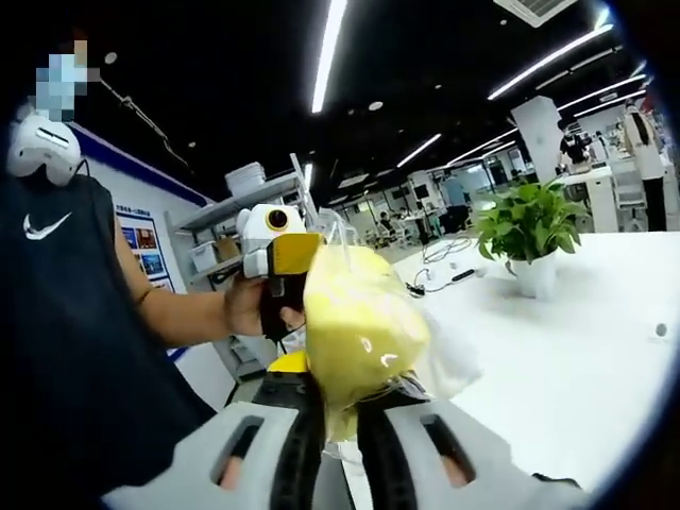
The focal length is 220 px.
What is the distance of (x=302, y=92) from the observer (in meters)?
2.118

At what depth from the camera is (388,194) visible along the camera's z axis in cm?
580.5

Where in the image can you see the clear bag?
[446,356]

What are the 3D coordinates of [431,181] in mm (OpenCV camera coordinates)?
(2397, -1853, 5401)

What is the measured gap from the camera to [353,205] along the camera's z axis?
19.023 ft

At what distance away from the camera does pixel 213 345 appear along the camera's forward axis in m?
1.986

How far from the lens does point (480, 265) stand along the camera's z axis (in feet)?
2.870

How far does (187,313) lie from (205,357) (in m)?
2.101

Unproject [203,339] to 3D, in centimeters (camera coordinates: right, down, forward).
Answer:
(-20.8, 13.4, 27.2)

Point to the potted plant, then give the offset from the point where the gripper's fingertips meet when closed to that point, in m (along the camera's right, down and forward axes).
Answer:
(531, 239), offset (0.465, -0.084, 0.282)

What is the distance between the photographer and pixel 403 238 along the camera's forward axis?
5.614 m

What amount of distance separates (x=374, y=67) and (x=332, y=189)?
151.50 inches

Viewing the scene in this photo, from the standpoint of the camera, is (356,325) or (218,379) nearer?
(356,325)

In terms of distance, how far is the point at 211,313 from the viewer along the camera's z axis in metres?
0.260

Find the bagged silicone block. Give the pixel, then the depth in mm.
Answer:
[361,329], 68 mm

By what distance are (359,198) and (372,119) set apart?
270.2 cm

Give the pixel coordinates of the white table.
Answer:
(574,372)

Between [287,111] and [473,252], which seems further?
[287,111]

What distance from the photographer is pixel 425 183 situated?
5450 mm

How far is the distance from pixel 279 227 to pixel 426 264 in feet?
3.894

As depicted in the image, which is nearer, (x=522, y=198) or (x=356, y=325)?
(x=356, y=325)
